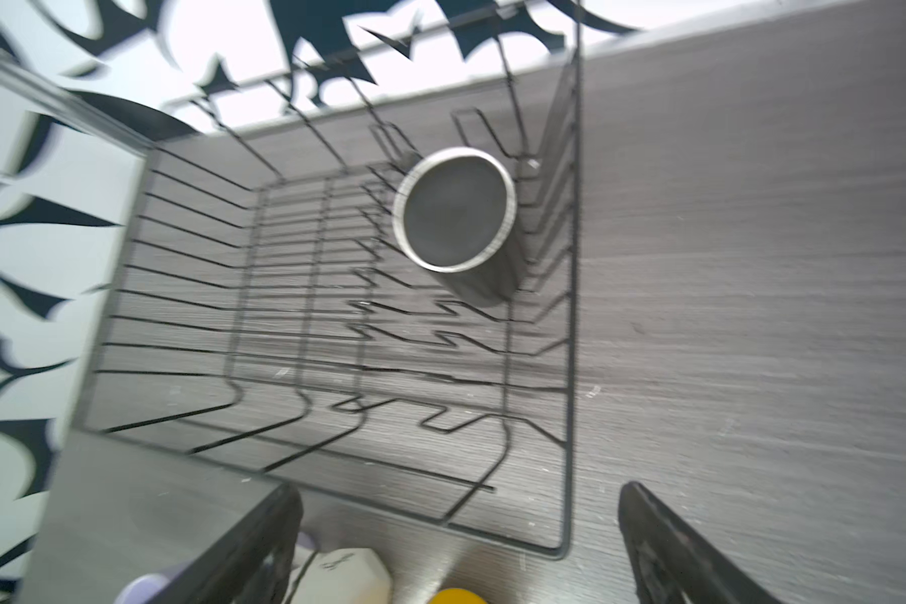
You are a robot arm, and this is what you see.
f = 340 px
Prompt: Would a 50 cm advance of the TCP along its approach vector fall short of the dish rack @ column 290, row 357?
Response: No

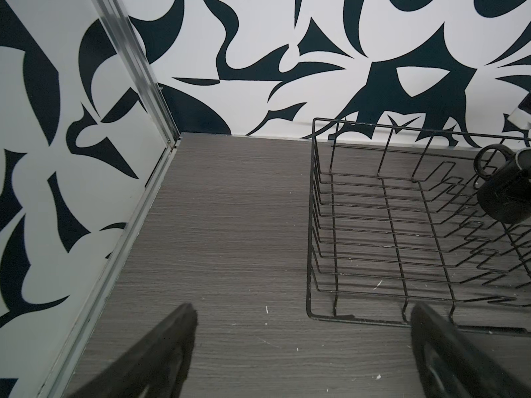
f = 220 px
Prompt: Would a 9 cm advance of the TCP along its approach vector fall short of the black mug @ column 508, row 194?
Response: Yes

